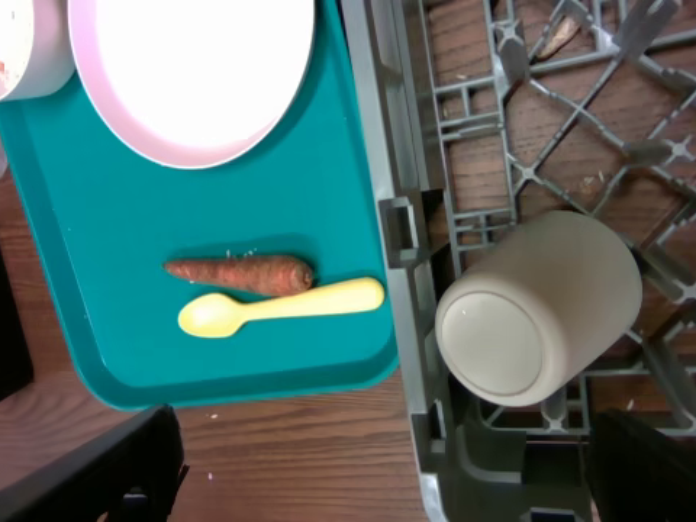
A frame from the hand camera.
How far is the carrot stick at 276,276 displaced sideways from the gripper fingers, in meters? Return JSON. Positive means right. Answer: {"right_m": -0.07}
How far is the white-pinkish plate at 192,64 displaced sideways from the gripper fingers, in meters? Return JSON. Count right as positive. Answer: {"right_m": -0.13}
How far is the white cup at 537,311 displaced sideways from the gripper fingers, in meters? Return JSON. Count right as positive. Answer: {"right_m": 0.05}
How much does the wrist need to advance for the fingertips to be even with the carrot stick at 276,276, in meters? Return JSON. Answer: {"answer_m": 0.20}
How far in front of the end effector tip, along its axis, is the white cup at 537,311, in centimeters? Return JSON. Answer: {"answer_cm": 7}
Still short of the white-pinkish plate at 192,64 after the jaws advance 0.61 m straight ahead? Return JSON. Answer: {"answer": false}
